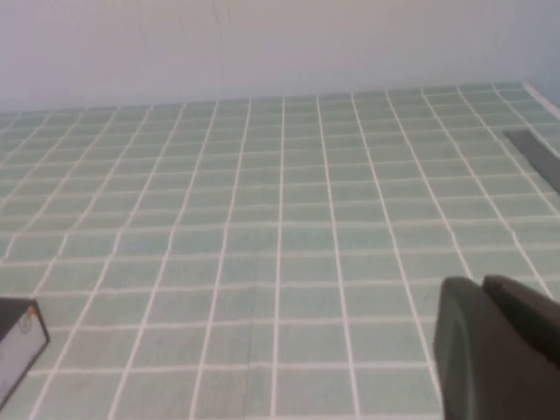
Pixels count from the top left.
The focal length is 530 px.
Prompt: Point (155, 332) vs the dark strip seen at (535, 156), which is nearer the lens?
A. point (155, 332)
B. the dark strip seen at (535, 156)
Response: A.

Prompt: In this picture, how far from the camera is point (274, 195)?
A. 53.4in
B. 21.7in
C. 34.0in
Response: B.

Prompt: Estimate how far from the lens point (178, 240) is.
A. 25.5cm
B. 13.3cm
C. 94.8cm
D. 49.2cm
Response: D.

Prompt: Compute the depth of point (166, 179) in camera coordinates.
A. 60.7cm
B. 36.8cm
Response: A.

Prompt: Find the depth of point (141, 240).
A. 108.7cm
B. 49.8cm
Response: B.

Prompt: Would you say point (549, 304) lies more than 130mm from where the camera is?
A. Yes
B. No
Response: B.

